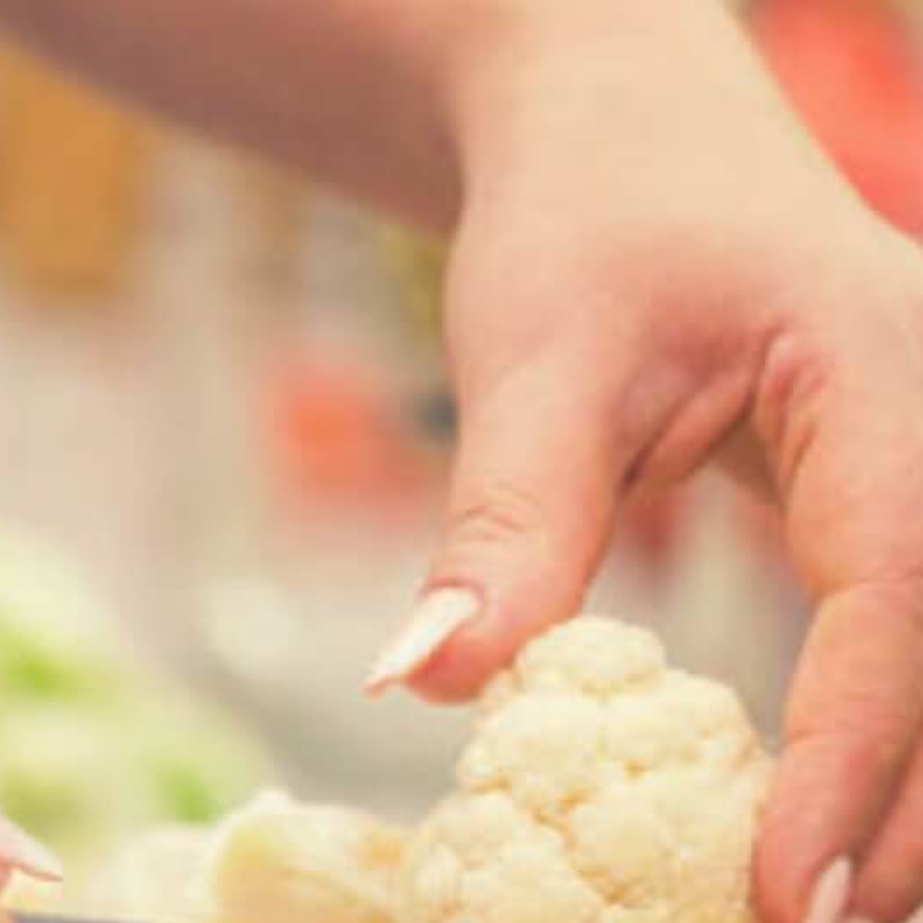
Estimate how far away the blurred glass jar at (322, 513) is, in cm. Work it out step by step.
Opposite edges: (284, 179), (314, 788)
True span ≈ 20.3 cm
Apparent span = sqrt((314 - 284)^2 + (788 - 179)^2) = 610 px
Focal length ≈ 5310 px
Distance = focal length * true span / apparent span = 5310 * 20.3 / 610 = 176.7 cm
